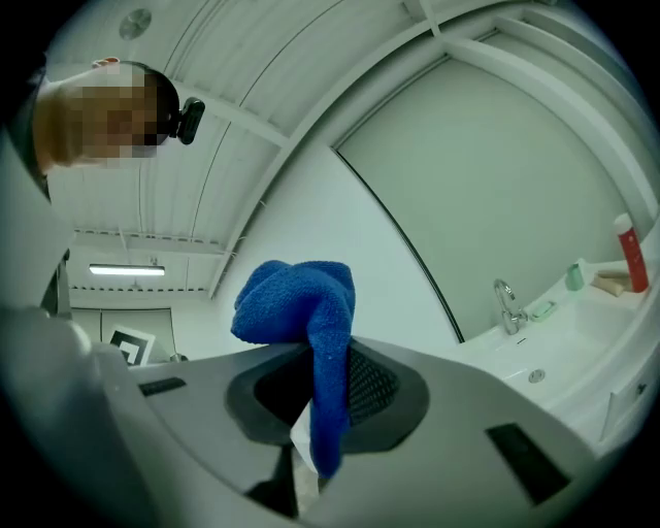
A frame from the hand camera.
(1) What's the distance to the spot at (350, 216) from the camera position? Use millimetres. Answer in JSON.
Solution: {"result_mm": 1105}
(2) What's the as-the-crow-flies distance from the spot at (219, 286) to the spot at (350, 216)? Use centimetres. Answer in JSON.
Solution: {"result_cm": 345.3}
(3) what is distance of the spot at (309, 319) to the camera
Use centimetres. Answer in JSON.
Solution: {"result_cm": 8.8}
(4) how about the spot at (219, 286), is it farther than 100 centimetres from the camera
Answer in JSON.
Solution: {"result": true}
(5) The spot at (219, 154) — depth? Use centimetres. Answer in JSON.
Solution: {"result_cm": 122.5}
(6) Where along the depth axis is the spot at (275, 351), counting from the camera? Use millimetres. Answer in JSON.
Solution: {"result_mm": 76}
